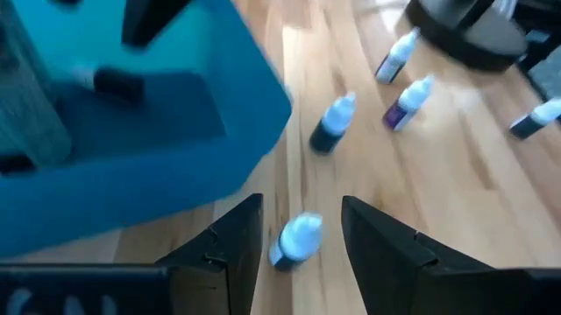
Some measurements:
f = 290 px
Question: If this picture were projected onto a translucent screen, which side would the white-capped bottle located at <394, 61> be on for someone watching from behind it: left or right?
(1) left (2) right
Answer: (1) left

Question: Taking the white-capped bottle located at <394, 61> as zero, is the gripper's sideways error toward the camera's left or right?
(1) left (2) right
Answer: (1) left

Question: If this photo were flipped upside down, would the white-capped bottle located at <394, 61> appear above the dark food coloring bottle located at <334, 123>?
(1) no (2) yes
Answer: (1) no

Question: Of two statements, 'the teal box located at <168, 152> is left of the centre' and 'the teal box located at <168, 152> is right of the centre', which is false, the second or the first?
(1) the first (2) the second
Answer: (2) the second

